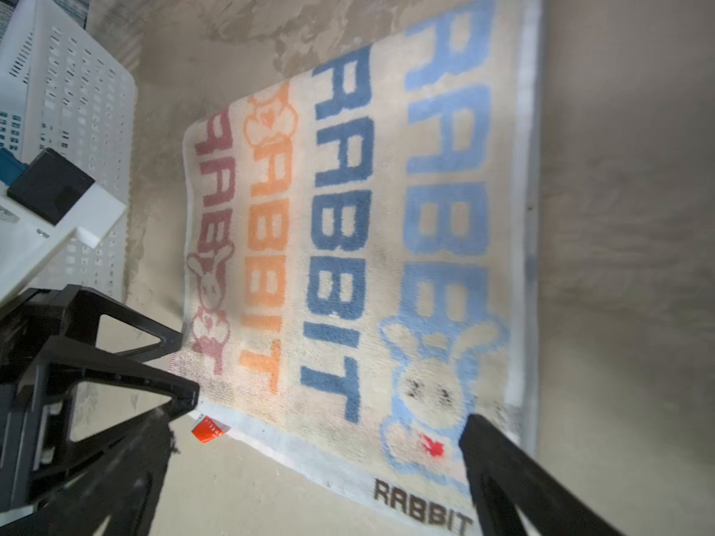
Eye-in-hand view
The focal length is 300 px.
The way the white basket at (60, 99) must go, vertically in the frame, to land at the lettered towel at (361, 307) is down.
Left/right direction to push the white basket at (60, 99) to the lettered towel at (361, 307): right.
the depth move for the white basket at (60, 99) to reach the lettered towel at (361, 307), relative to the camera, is closer
